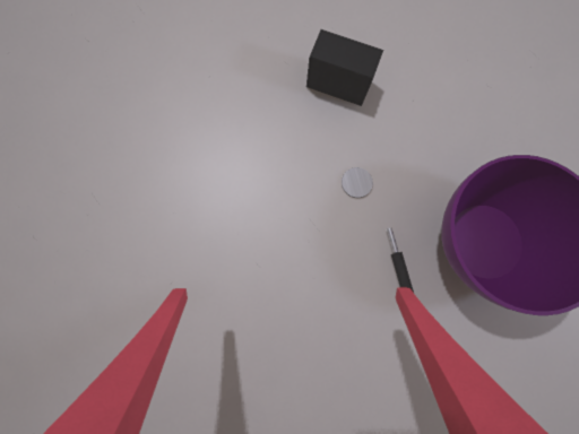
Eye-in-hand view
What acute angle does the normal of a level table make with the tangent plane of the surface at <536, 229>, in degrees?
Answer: Approximately 31 degrees.
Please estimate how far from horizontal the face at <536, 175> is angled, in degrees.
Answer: Approximately 75 degrees.
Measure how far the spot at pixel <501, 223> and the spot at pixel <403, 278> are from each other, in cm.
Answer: Approximately 8.4 cm.
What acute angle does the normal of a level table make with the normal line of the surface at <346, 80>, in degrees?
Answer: Approximately 90 degrees.
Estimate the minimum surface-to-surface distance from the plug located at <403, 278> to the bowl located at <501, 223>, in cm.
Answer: Approximately 2.6 cm.
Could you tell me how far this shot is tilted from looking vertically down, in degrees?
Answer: Approximately 11 degrees.
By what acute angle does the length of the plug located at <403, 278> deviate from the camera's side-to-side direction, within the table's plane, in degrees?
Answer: Approximately 77 degrees.
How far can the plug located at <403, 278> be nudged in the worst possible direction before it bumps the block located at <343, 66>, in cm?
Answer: Approximately 9.5 cm.
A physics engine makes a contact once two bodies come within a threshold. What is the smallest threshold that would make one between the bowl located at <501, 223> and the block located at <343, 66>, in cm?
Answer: Approximately 8.7 cm.
